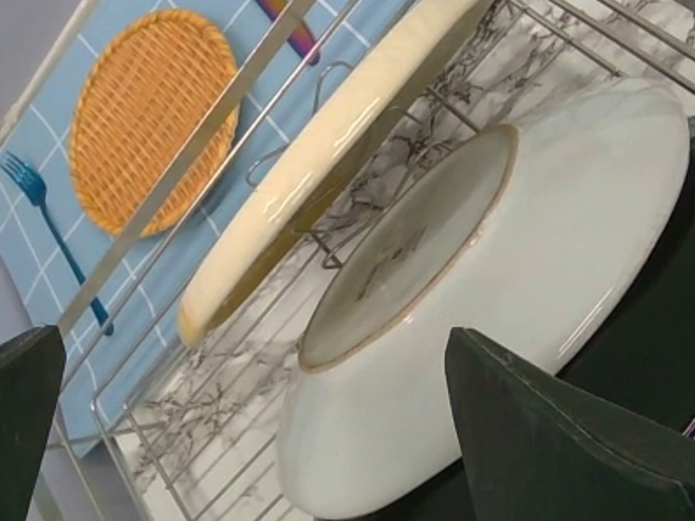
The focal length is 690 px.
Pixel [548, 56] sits 38.9 cm from the camera.
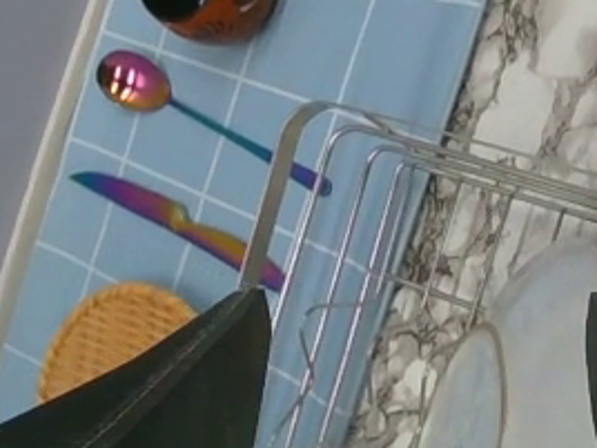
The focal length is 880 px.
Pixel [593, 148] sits 44.4 cm from the camera.
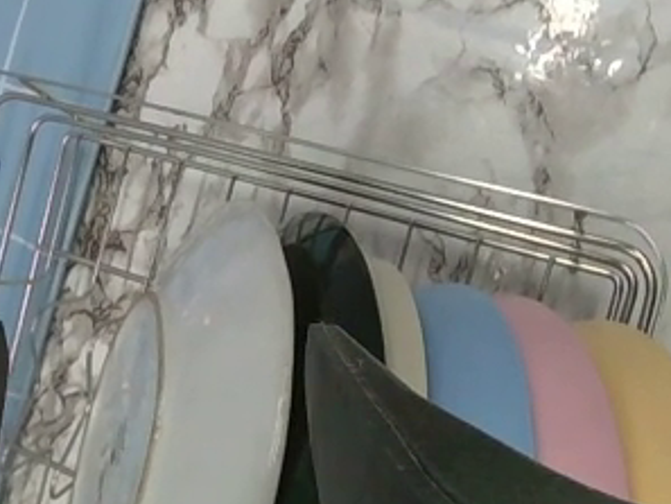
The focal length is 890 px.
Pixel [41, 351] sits 48.3 cm from the camera.
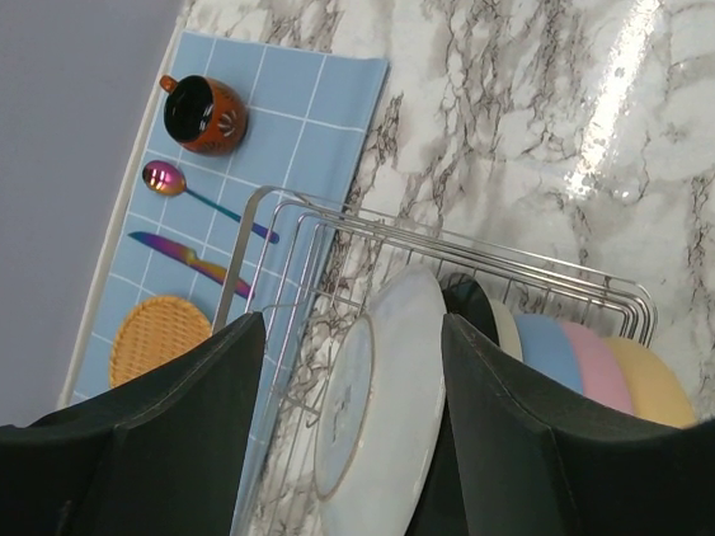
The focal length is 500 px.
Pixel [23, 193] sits 56.8 cm from the camera.
